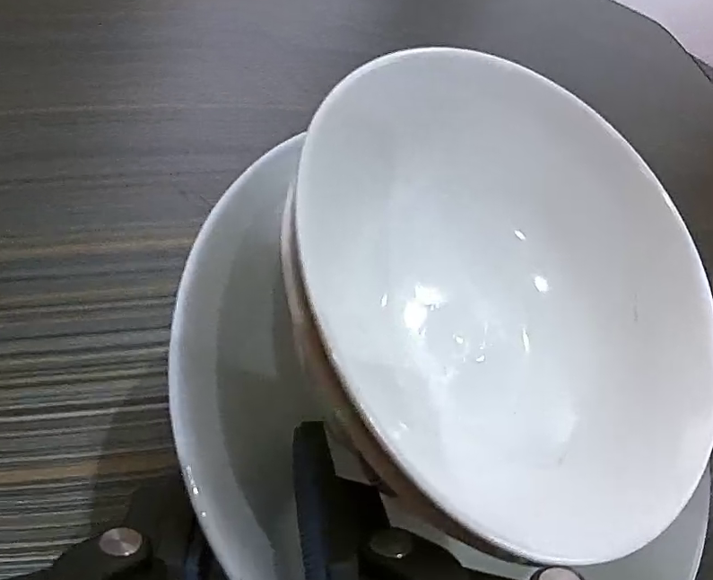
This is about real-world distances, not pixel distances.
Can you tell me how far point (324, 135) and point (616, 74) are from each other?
47.3 centimetres

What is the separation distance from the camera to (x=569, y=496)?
0.340 ft

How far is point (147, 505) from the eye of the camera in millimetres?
84

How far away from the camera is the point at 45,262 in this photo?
0.539 ft

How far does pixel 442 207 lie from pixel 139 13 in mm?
225

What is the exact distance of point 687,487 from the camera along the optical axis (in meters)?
0.103

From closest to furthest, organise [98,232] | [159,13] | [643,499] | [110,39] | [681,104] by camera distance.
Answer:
[643,499]
[98,232]
[110,39]
[159,13]
[681,104]

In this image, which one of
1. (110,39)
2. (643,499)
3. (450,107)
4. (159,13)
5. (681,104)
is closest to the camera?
(643,499)

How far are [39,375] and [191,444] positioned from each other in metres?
0.089

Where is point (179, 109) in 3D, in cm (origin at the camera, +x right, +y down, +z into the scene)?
(-7.6, -8.0, 22.4)

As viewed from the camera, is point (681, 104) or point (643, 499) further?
point (681, 104)

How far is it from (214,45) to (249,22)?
3.5 cm

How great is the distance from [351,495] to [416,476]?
0.013 m

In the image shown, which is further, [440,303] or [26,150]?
[26,150]

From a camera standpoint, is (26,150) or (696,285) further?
(26,150)

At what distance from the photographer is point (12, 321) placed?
0.490ft

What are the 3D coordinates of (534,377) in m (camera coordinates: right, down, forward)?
(0.044, 0.021, 0.128)

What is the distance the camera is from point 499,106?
135mm

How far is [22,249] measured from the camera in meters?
0.163

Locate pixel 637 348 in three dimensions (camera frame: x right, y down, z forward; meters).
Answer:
(0.077, 0.016, 0.135)

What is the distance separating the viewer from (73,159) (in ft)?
0.624

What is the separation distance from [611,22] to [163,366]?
65.2 cm

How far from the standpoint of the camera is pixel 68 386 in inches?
5.81
